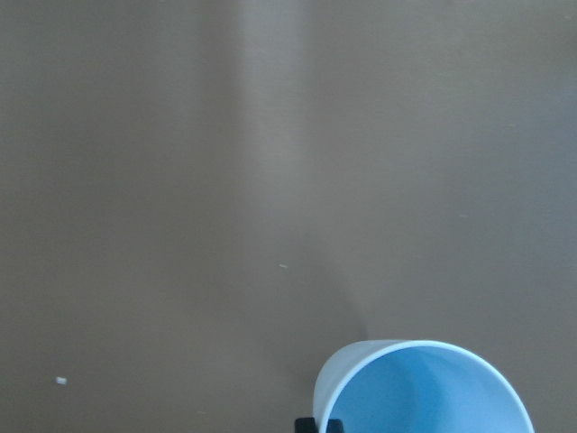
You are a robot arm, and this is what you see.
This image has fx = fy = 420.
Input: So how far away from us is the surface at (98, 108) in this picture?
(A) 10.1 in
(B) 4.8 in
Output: (A) 10.1 in
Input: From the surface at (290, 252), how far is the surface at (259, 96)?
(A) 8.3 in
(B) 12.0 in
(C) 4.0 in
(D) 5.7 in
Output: (C) 4.0 in
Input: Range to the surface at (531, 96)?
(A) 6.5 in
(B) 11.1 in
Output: (B) 11.1 in
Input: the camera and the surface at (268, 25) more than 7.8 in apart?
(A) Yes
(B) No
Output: (A) Yes
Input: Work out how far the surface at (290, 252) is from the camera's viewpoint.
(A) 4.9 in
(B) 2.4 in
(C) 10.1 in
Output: (C) 10.1 in
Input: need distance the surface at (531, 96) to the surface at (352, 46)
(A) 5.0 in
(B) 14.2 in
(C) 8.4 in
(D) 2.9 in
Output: (A) 5.0 in
